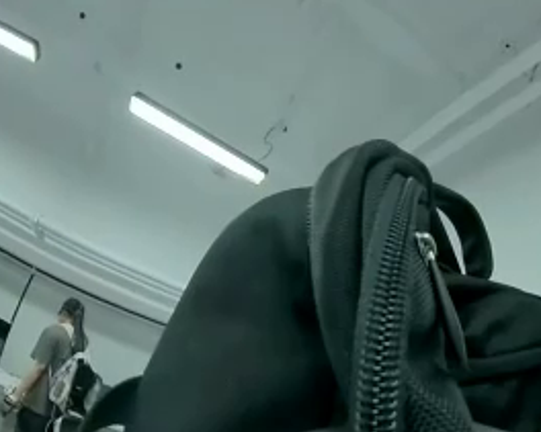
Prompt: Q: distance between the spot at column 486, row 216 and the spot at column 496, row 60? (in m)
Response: 1.12 m

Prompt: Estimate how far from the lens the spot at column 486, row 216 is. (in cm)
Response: 147 cm

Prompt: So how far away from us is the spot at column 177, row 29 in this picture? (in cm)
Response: 244 cm

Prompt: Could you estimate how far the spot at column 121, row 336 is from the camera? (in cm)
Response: 316 cm

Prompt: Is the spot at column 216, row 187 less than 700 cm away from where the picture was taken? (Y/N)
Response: Y

